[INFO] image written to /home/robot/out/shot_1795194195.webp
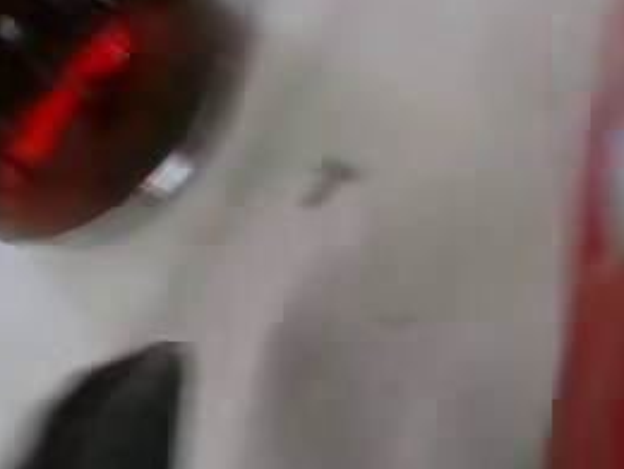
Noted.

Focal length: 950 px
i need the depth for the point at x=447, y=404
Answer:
11.2 centimetres.
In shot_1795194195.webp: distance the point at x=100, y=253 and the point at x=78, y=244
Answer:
0.5 centimetres.
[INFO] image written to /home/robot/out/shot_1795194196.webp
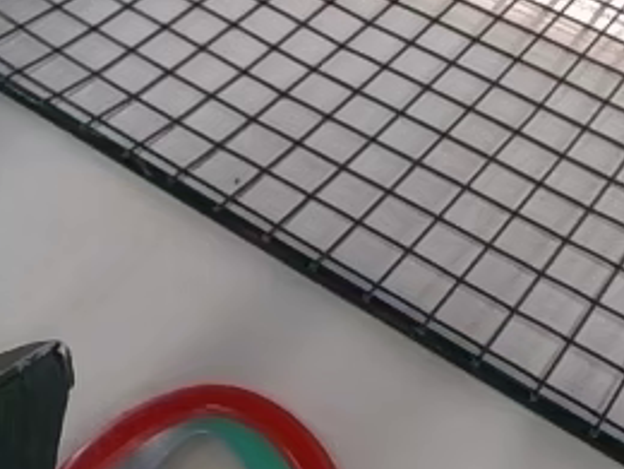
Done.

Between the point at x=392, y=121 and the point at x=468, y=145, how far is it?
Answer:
1.9 centimetres.
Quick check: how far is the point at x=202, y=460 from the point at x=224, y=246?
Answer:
5.1 centimetres.
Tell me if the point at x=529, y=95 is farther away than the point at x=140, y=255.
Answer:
Yes.
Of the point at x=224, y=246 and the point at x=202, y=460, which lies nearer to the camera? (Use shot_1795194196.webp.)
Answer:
The point at x=202, y=460.
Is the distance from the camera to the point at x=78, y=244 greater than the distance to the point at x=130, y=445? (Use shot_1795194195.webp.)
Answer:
Yes.
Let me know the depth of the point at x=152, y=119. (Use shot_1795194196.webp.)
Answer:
22.4 centimetres.
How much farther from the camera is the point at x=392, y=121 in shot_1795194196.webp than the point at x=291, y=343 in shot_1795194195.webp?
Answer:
10.7 centimetres.
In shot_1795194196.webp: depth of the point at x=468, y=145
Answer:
23.1 centimetres.
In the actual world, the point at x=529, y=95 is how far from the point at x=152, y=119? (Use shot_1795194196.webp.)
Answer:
9.6 centimetres.
